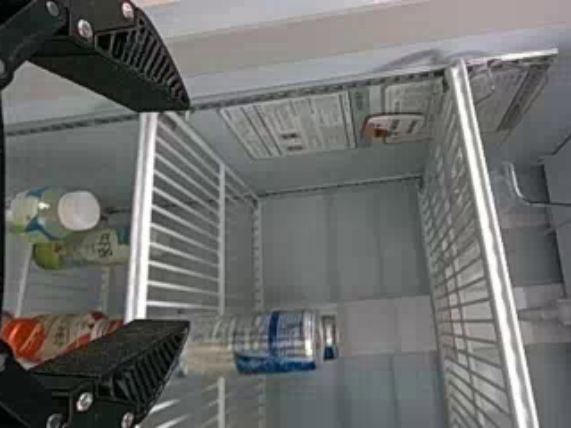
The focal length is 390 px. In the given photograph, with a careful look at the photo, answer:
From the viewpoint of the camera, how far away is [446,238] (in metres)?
0.45

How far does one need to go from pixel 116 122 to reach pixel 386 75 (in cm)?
29.1

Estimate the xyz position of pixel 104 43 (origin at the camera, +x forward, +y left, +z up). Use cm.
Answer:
(12.6, 5.5, 5.3)

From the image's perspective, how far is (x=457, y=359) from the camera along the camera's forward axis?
1.598ft

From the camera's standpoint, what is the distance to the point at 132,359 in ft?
0.45

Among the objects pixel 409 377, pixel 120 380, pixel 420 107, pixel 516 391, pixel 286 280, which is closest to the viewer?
pixel 120 380

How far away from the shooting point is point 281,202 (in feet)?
2.25

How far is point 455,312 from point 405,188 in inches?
9.62

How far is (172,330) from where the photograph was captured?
0.527 ft

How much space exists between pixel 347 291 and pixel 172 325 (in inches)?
19.33

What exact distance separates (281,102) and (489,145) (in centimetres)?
31.1

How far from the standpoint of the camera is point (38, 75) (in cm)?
37.3

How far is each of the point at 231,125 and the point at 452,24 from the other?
25.7 centimetres

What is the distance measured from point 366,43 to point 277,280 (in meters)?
0.43

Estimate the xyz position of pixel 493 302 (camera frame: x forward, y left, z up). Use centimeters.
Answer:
(26.1, -14.8, -6.3)

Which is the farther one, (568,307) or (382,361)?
(382,361)

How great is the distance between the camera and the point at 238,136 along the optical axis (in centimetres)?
48.1

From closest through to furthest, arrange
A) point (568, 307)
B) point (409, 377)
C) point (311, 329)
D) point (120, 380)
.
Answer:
point (120, 380) → point (311, 329) → point (568, 307) → point (409, 377)

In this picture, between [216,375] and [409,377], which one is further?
[409,377]

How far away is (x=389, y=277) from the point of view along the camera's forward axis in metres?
0.62

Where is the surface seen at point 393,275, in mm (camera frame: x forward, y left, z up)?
(617, -176, -100)

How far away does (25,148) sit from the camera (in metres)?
0.50

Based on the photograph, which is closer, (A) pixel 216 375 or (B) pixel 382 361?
(A) pixel 216 375
